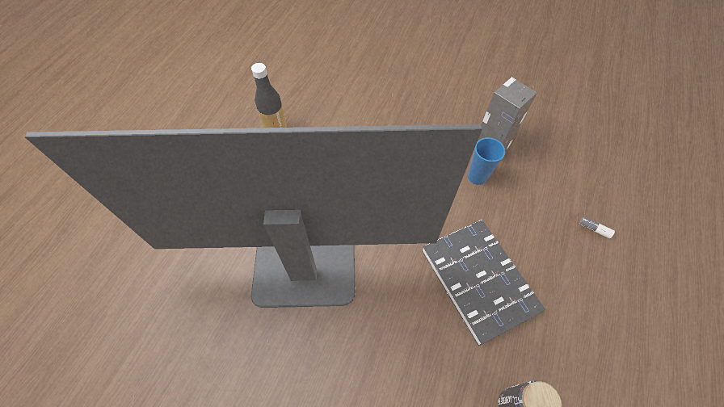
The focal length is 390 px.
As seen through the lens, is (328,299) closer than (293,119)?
Yes

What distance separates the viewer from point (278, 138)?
0.47m

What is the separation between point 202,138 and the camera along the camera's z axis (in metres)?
0.47

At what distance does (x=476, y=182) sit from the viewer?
0.97 m

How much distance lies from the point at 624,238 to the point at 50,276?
1.29 metres

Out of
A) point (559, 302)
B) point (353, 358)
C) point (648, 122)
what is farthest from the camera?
point (648, 122)

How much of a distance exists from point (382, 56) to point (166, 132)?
886 mm

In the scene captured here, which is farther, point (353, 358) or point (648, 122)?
point (648, 122)

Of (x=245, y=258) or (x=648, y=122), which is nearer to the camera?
(x=245, y=258)

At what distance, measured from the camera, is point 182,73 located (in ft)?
3.85

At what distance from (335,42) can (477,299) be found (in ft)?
2.91

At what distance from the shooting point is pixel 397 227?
2.263 feet

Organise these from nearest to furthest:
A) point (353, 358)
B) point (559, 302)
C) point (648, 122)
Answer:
point (353, 358)
point (559, 302)
point (648, 122)

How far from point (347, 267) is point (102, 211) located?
609 millimetres

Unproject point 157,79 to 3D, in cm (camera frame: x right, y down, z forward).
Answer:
(-60.5, -36.6, 116.1)

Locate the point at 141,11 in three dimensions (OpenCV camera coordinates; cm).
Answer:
(-74.0, -64.5, 132.0)

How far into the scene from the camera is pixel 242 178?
546 millimetres

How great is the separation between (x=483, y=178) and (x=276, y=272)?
53.0 centimetres

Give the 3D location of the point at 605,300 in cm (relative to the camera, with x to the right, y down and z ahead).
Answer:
(51.7, 20.7, 83.3)

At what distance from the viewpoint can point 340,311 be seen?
2.698 ft

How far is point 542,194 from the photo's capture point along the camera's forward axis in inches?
37.96

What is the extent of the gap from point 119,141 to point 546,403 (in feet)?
2.33

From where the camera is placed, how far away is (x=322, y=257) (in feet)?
2.86
